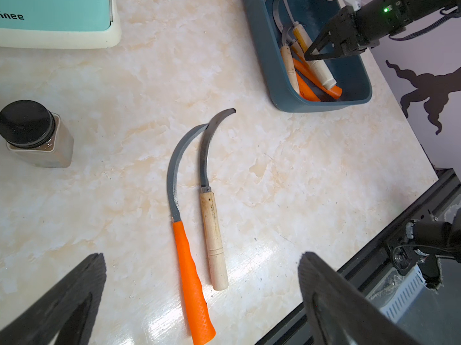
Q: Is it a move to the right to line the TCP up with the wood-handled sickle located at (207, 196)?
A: Yes.
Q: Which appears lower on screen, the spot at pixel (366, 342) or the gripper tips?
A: The spot at pixel (366, 342).
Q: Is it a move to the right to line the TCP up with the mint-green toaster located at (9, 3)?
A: No.
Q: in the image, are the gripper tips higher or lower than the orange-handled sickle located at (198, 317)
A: Higher.
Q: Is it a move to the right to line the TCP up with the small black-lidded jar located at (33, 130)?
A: No.
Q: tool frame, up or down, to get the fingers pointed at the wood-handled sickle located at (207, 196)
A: Down.
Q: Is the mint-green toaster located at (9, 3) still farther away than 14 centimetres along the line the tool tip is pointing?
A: Yes.
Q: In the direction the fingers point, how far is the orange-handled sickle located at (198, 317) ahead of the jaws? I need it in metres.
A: Approximately 0.091 metres.
